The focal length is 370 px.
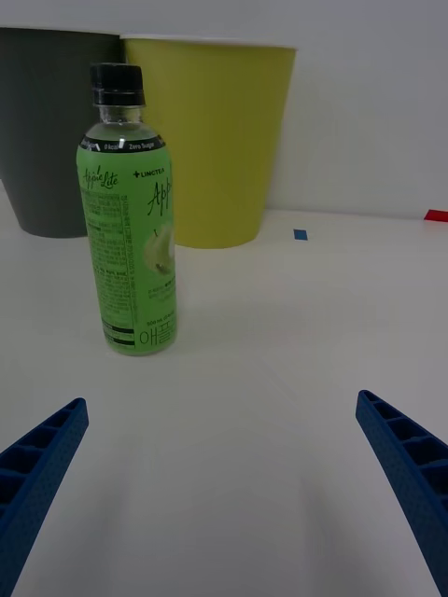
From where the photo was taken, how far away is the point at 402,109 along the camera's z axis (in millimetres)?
535

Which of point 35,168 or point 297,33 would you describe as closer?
point 35,168

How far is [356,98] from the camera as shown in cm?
52.9

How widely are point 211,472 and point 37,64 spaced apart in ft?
1.363

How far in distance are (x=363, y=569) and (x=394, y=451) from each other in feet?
0.393

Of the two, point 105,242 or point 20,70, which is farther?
point 20,70

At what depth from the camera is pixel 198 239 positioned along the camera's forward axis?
18.90 inches

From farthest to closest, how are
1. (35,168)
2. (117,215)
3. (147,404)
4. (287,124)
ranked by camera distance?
(287,124) > (35,168) > (147,404) > (117,215)

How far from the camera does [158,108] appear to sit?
39.0cm

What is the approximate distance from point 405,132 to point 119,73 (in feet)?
1.649

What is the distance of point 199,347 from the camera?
1.050 feet

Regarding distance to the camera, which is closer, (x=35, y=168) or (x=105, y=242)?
(x=105, y=242)

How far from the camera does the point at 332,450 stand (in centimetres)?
24.0

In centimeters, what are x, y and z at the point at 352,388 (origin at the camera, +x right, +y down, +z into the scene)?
(10.4, 6.9, 28.8)

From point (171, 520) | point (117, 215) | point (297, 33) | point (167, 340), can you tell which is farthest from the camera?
point (297, 33)

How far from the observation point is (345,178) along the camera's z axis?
0.598 metres

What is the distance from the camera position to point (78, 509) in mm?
200

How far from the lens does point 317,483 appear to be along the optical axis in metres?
0.220

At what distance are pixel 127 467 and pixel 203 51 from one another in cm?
36.5

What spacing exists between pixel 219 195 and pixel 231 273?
97mm

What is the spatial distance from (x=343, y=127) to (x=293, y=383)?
1.447 ft

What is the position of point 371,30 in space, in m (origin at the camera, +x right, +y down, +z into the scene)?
(0.201, -0.362, 0.483)

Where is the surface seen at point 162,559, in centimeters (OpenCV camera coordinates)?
(-2.9, 13.0, 18.2)
